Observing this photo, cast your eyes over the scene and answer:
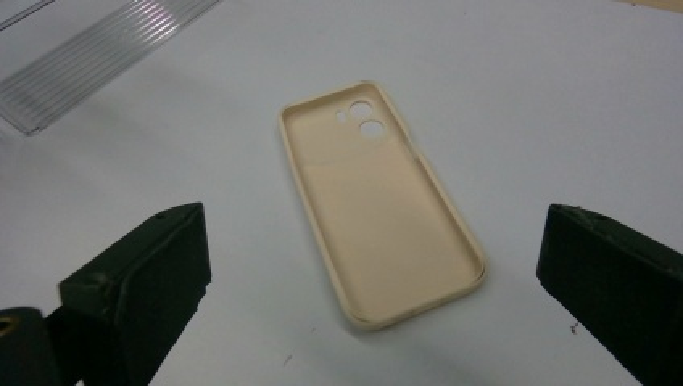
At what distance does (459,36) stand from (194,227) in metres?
0.30

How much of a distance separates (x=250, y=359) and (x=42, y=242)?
6.54 inches

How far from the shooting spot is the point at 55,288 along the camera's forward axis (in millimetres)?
209

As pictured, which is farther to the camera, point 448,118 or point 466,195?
point 448,118

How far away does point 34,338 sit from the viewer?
0.05m

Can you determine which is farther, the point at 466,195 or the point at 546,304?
the point at 466,195

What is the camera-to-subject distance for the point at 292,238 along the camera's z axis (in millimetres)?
212

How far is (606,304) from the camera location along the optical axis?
0.234 ft

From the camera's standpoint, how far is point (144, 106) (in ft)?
0.95

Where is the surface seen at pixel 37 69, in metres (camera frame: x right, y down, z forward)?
(-0.286, -0.116, 0.328)

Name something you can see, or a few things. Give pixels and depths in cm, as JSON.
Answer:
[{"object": "case", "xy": [379, 200], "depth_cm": 22.1}]

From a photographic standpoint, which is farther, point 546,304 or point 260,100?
point 260,100

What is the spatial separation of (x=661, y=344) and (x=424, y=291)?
129 mm

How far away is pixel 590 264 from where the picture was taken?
75mm

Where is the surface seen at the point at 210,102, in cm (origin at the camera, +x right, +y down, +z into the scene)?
(-10.6, -7.4, 28.4)

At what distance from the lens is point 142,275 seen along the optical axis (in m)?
0.06

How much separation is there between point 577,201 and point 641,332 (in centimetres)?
16.7

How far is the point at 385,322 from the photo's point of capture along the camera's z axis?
0.588 feet
